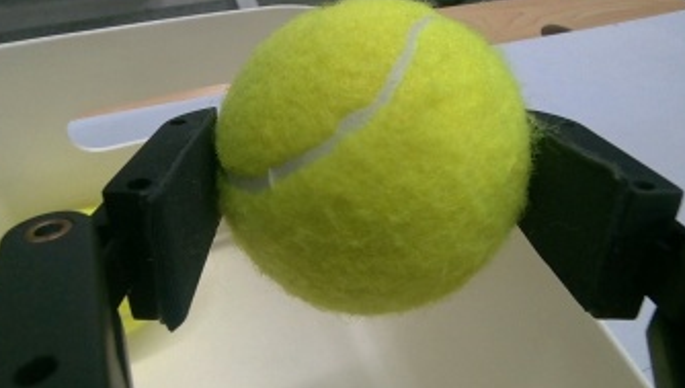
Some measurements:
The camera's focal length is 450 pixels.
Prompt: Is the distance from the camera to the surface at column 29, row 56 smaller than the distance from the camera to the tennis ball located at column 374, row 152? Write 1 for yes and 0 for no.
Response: 0

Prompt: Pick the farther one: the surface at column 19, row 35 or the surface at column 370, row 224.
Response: the surface at column 19, row 35

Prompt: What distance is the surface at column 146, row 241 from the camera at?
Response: about 7.2 centimetres

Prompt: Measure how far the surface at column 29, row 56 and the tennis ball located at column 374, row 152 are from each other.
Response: about 16.8 centimetres

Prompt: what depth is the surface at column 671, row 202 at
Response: about 7.2 centimetres

